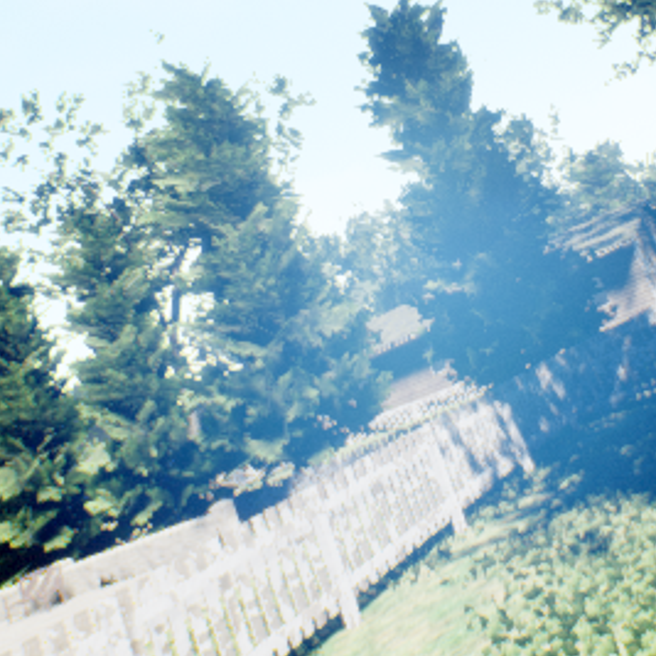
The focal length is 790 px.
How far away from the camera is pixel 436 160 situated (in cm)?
2002

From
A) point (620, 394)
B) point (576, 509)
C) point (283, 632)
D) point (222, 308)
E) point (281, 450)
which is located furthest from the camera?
point (222, 308)

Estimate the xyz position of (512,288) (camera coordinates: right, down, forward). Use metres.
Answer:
(4.83, -1.09, 20.00)

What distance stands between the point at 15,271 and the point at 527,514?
24.4 meters

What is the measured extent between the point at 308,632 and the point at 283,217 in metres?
16.9

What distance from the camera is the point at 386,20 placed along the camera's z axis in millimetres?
21015

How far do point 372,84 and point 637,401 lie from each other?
11.4 metres

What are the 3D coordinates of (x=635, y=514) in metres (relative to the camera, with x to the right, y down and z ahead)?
(3.07, 1.80, 7.84)

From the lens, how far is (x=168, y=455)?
2674 cm

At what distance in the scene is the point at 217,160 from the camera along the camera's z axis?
22918mm

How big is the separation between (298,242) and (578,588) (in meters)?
17.1

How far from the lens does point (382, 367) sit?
46.4 m

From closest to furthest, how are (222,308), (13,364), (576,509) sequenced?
(576,509) → (222,308) → (13,364)

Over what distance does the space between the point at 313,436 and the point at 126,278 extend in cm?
905

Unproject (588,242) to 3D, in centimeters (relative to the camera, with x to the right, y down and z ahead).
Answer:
(1366, -456, 3938)

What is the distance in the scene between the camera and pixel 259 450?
22065 mm

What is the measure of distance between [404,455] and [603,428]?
18.0 ft

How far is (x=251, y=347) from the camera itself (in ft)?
75.6

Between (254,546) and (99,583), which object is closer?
(254,546)

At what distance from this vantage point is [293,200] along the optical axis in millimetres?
24800

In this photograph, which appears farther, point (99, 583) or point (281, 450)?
point (99, 583)

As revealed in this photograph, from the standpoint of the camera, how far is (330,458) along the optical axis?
2130cm
